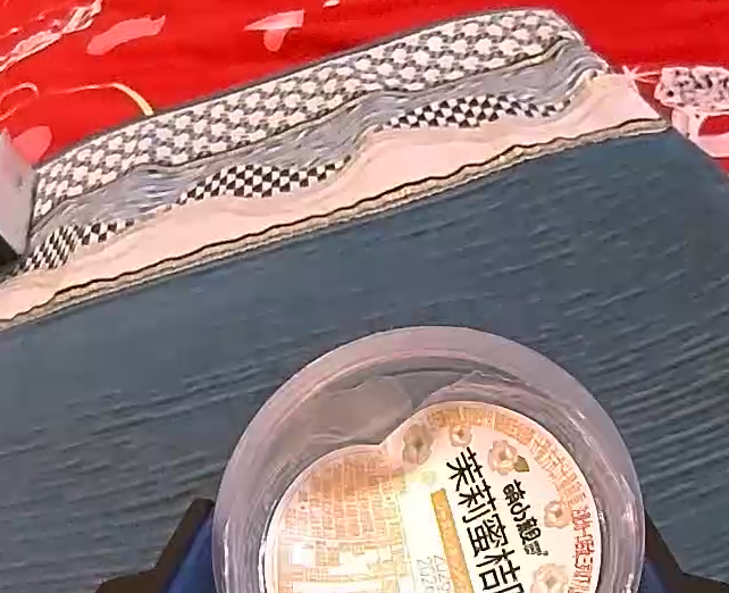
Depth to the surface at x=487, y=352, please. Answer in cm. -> 11.4 cm, roughly.
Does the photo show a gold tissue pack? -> no
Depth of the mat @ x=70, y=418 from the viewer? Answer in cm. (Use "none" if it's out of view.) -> Depth: 28.0 cm.
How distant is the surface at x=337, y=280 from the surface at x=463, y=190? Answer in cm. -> Looks like 7.4 cm.
